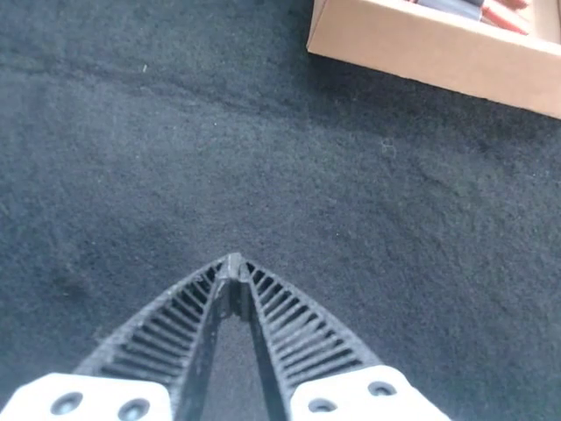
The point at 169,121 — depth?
roughly 170 mm
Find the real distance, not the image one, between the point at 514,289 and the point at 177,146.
roughly 156 mm
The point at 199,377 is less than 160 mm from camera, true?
yes
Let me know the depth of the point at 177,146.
roughly 168 mm
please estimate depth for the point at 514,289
roughly 170 mm
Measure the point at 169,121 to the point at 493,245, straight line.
roughly 151 mm
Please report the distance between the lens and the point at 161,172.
roughly 163 mm
